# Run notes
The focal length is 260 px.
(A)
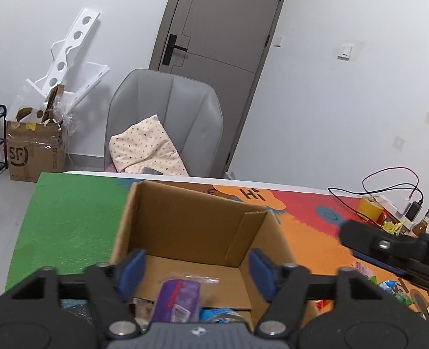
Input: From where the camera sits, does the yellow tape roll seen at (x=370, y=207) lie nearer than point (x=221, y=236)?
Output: no
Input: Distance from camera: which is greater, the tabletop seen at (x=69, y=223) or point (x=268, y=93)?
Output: point (x=268, y=93)
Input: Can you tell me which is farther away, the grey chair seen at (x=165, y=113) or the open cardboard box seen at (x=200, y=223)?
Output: grey chair
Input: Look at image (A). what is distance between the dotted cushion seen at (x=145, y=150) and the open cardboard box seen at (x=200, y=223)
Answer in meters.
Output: 0.727
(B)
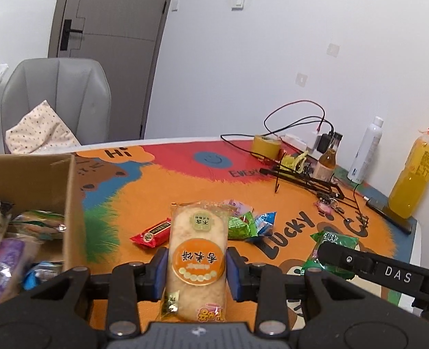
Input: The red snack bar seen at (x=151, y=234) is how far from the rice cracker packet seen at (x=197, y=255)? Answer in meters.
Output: 0.181
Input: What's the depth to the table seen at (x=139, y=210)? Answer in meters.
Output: 0.364
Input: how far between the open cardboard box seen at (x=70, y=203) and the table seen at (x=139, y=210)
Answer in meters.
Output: 0.184
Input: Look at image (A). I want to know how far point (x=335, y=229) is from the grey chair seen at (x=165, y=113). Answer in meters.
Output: 0.794
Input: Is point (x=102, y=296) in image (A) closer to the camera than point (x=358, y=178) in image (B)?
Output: yes
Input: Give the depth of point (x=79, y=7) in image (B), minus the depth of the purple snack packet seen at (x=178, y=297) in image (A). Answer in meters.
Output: 1.111
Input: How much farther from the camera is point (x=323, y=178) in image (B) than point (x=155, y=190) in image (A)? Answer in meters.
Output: 0.381
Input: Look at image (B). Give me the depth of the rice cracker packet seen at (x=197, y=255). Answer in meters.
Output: 0.133
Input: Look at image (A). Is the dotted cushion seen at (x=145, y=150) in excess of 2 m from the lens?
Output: no
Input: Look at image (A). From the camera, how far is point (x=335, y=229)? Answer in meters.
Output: 0.535
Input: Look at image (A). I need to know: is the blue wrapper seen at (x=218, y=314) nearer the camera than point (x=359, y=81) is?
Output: yes
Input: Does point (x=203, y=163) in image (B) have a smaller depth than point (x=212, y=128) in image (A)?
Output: yes
